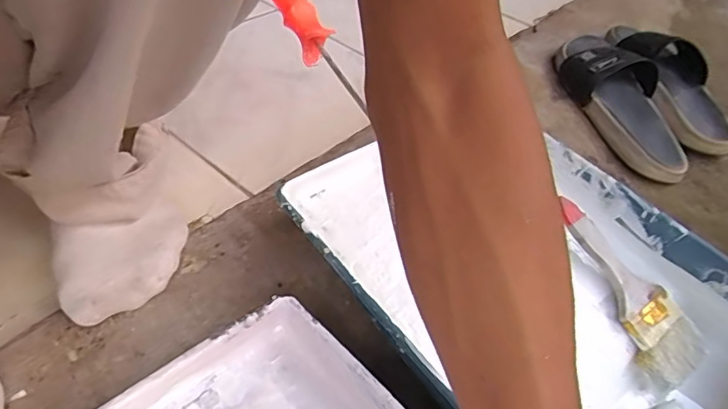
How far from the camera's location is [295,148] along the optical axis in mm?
564

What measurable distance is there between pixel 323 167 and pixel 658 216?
30.0 cm

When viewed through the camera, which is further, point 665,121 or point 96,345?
point 665,121

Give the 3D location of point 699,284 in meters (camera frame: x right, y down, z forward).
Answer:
(0.293, 0.070, 0.450)

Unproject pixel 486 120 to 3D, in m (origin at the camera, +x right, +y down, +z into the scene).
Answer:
(0.052, -0.036, 0.218)

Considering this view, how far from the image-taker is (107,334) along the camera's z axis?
1.213ft

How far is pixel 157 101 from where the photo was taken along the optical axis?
1.094 ft

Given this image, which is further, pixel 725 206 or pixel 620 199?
pixel 725 206

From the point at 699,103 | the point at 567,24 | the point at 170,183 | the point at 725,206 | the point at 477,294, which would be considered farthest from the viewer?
the point at 567,24

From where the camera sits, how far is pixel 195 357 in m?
0.327

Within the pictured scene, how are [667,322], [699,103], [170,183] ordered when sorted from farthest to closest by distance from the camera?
[699,103]
[170,183]
[667,322]

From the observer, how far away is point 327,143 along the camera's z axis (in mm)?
572

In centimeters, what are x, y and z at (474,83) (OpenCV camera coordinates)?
(4.7, -5.2, 21.9)

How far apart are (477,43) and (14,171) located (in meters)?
0.358

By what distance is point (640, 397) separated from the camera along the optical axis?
42.5 cm

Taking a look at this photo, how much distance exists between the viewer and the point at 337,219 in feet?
1.403

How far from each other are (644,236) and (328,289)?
29.6cm

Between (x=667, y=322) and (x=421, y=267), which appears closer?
(x=421, y=267)

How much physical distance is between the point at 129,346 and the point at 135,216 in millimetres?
112

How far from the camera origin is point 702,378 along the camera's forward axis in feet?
1.452

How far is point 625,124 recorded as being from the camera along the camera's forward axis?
641 millimetres

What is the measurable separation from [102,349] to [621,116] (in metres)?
0.621

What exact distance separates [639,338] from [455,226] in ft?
0.988
